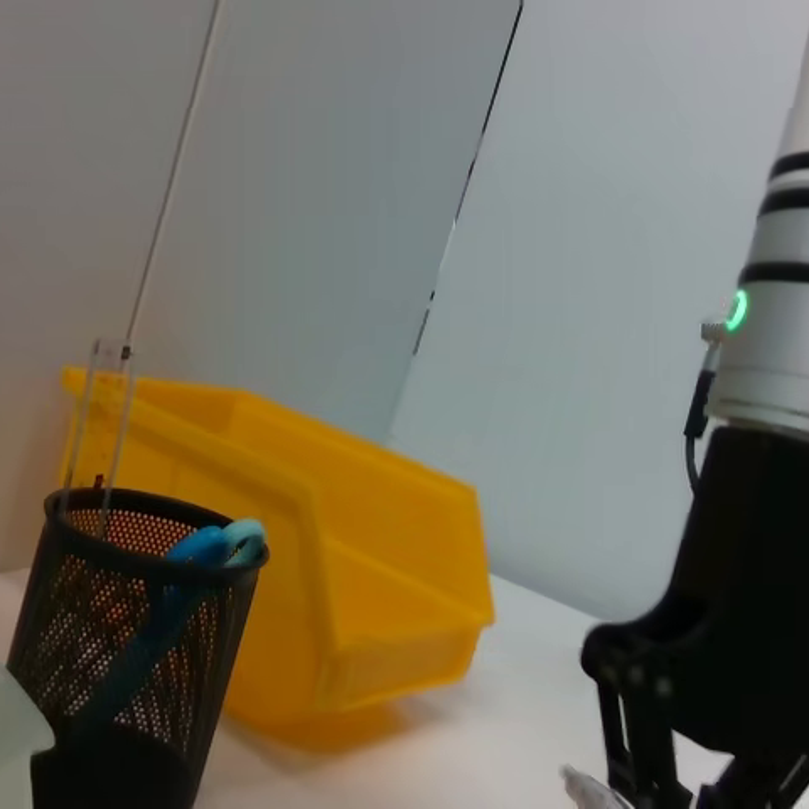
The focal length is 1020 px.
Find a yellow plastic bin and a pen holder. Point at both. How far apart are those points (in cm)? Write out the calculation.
Yellow plastic bin: at (375, 602), depth ≈ 57.0 cm
Pen holder: at (127, 636), depth ≈ 34.3 cm
Offset across the image ≈ 9.2 cm
Depth offset = 57.0 - 34.3 = 22.7 cm
Straight-line distance = √(offset across the image² + depth offset²) = √(9.2² + 22.7²) = 24.5 cm
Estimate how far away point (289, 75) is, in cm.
65.9
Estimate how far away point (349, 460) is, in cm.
59.5
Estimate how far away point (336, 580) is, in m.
0.587
